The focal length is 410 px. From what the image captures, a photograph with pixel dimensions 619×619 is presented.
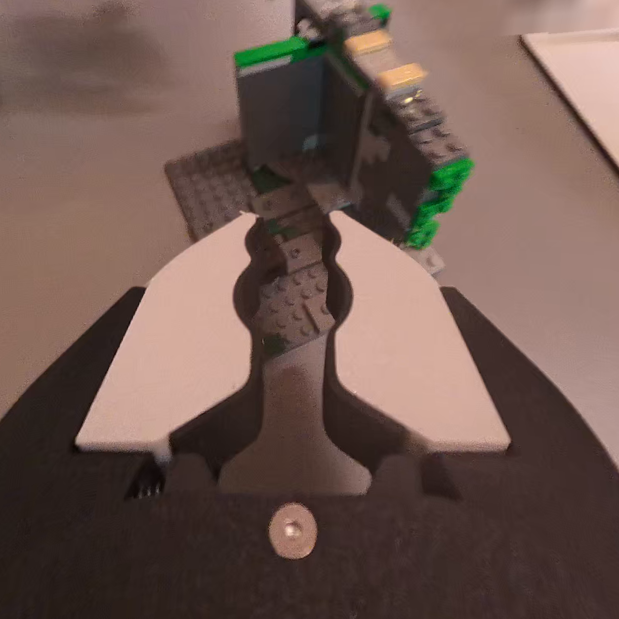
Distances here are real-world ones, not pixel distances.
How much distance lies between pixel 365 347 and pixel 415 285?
0.079 ft

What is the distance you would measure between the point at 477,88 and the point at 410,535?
0.289 meters

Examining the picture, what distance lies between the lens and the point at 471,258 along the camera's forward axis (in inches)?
8.22

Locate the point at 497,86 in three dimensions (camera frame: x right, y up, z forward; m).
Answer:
(0.129, 0.154, 0.262)

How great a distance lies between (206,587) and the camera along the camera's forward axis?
50mm

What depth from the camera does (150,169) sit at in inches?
8.69

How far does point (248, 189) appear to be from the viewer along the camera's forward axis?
21.5 centimetres

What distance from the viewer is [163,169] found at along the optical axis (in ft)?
0.726

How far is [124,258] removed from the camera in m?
0.198

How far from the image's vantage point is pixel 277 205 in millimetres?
208

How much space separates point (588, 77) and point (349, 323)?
30.1 centimetres

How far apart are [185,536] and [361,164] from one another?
164 millimetres

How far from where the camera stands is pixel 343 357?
8.0 cm

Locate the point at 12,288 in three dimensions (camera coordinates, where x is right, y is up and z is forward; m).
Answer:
(-0.141, 0.011, 0.189)

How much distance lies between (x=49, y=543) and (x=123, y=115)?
0.250 metres

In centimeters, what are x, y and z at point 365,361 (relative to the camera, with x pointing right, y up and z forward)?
(1.0, -0.9, 7.9)

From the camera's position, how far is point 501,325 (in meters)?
0.197
